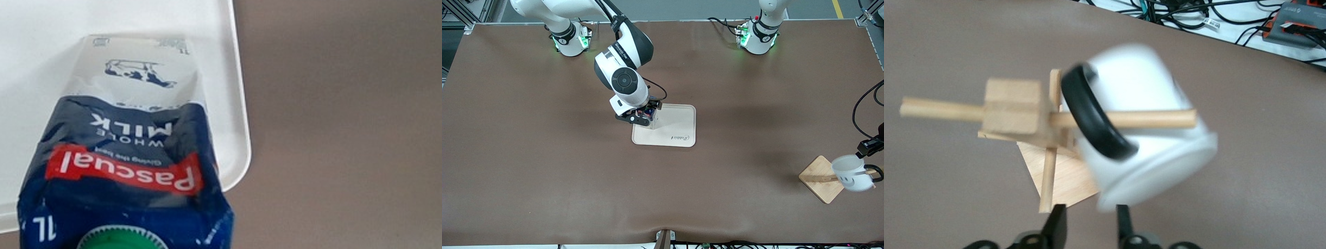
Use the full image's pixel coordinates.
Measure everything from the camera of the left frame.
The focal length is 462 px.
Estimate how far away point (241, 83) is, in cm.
32.8
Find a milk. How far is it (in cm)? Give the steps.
Position in the image: (126, 168)
Edge pixels: (18, 209), (229, 209)
Apparent size = 229 - 18 = 211 px
Actual size ≈ 6.9 cm
Distance = focal length * actual size / apparent size = 462 * 6.9 / 211 = 15.1 cm
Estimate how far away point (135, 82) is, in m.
0.235
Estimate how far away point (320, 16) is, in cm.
31.7
